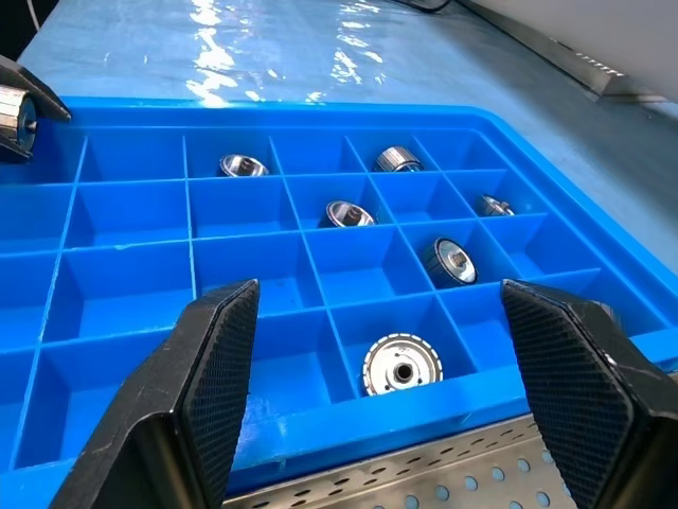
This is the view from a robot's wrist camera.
[request] What's the distance to the spot at (556, 110) from the camera position?
[reply] 50.7cm.
[request] The spot at (564, 328) — depth?
[reply] 7.6cm.
[request] I'm wondering how far the spot at (285, 293) is from the spot at (220, 75).
[reply] 30.2cm.
[request] Give me the range from the camera to the spot at (596, 485).
[reply] 6.7cm.
[request] From where the camera stands, is the spot at (304, 384) or the spot at (111, 198) closer?
[reply] The spot at (304, 384).
